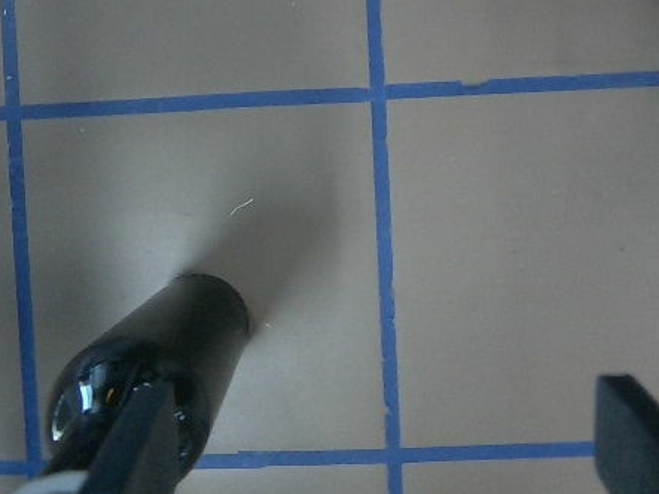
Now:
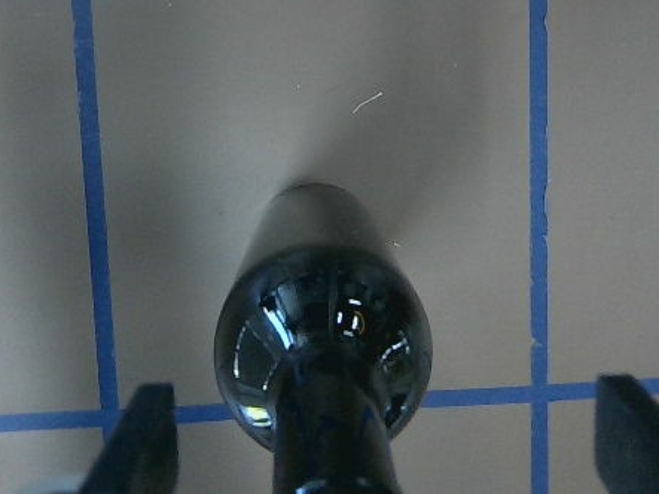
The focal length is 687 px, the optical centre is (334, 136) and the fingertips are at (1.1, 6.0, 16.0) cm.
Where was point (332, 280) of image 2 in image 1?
[135, 366]
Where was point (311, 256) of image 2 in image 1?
[130, 345]
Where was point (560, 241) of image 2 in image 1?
[406, 324]
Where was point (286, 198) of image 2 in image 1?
[168, 286]
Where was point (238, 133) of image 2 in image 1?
[138, 232]
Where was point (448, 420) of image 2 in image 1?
[313, 478]
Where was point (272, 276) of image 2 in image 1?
[96, 356]
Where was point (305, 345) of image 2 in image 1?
[98, 411]
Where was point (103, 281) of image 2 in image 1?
[29, 353]
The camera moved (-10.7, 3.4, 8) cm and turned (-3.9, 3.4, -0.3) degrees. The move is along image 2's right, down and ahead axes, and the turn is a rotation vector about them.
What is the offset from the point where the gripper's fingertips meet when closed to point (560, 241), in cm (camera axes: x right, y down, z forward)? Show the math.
In image 1: (406, 324)
Lens distortion: small
Without the rotation = (406, 324) rotated by (3.9, -3.4, 0.3) degrees = (363, 274)
Disparity in x = 363 - 560 = -197 px
Pixels from centre = 363 - 334 = 29 px
Depth = (focal length * move right - pixels from centre * move ahead) / disparity = (687 * (-10.7) - 29 * 8) / (-197) = (-7350.9 - 232) / (-197) = -7582.9 / (-197) = 38.5 cm
Right of the camera = (x - centre x) * depth / focal length = (560 - 334) * 38.5 / 687 = 12.7 cm
Down from the camera = (y - centre y) * depth / focal length = (241 - 136) * 38.5 / 687 = 5.9 cm
Offset = (right, down, depth) - fingertips = (12.7, 5.9, 38.5) - (1.1, 6.0, 16.0) = (11.6, -0.1, 22.5) cm
Between the fingers? no
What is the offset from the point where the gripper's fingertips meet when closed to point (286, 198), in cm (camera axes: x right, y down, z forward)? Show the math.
In image 1: (168, 286)
Lens distortion: small
Without the rotation = (168, 286) rotated by (3.9, -3.4, 0.3) degrees = (126, 239)
Disparity in x = 126 - 286 = -160 px
Pixels from centre = 126 - 334 = -208 px
Depth = (focal length * move right - pixels from centre * move ahead) / disparity = (687 * (-10.7) - (-208) * 8) / (-160) = (-7350.9 - (-1664)) / (-160) = -5686.9 / (-160) = 35.5 cm
Right of the camera = (x - centre x) * depth / focal length = (286 - 334) * 35.5 / 687 = -2.5 cm
Down from the camera = (y - centre y) * depth / focal length = (198 - 136) * 35.5 / 687 = 3.2 cm
Offset = (right, down, depth) - fingertips = (-2.5, 3.2, 35.5) - (1.1, 6.0, 16.0) = (-3.6, -2.8, 19.5) cm
Between the fingers? no
